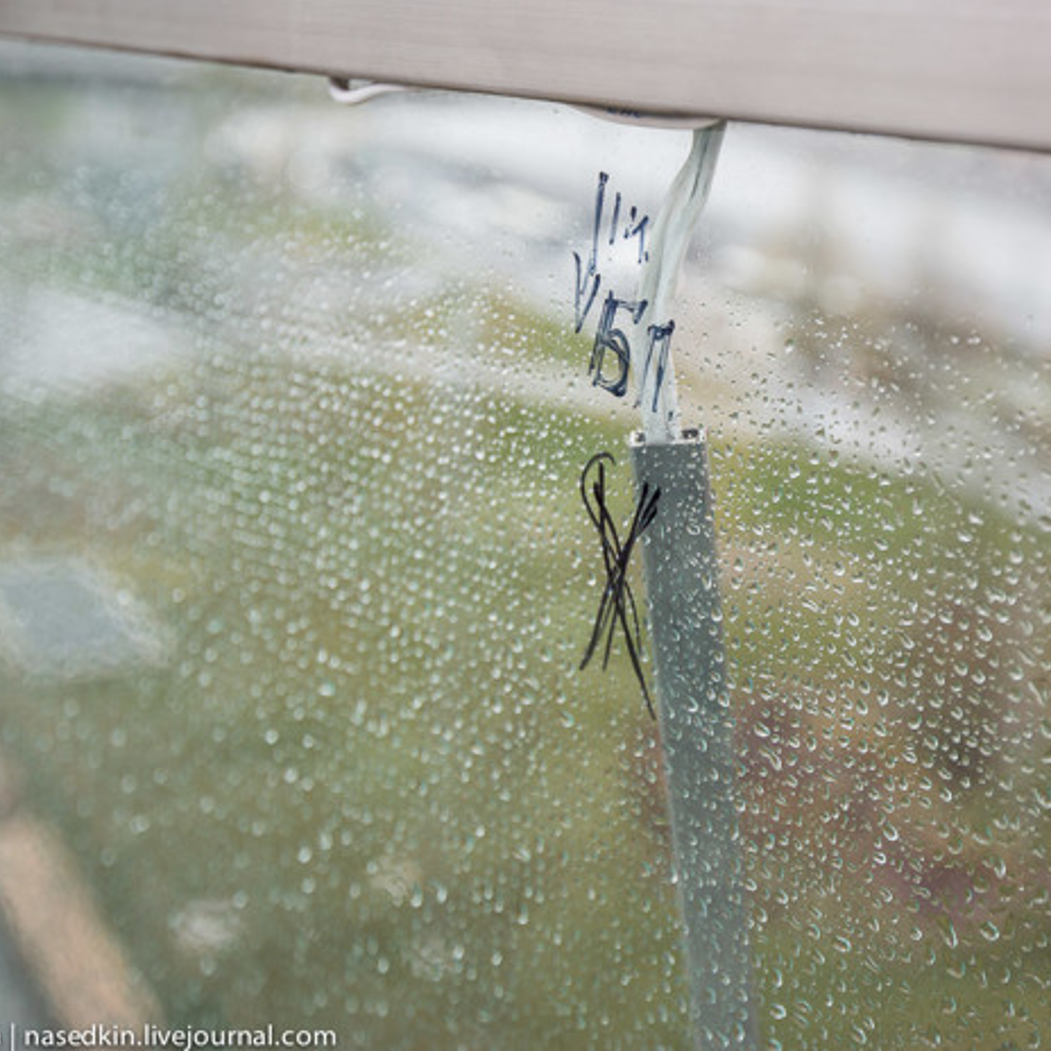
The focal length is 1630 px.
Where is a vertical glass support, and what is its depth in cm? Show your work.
Location: (696, 735)
Edges: (673, 440), (723, 1047)
Size in pixels = √((723 - 673)² + (1047 - 440)²) = 609 px
Physical size ≈ 25.0 cm
Depth = focal length × physical size / size in pixels = 1630 × 25.0 / 609 = 66.9 cm
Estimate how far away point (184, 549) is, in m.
0.89
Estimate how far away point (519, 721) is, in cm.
72.7
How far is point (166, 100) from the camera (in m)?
0.85
